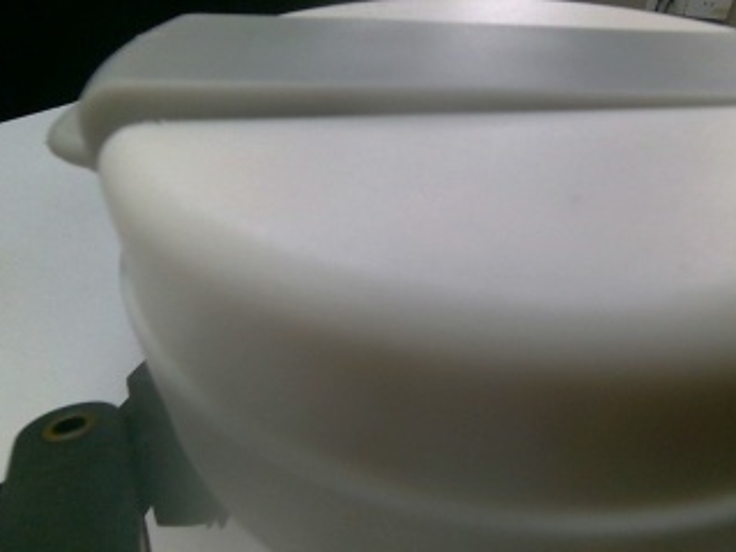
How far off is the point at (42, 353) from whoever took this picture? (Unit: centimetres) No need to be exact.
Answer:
20 centimetres
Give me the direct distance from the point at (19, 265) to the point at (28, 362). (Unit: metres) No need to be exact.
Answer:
0.07 metres
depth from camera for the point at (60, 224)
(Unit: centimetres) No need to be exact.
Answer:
28 centimetres
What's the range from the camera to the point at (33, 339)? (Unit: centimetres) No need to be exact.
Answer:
21 centimetres
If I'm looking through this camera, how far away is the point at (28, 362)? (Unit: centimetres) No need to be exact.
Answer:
20 centimetres
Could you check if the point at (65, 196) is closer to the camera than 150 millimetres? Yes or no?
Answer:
No
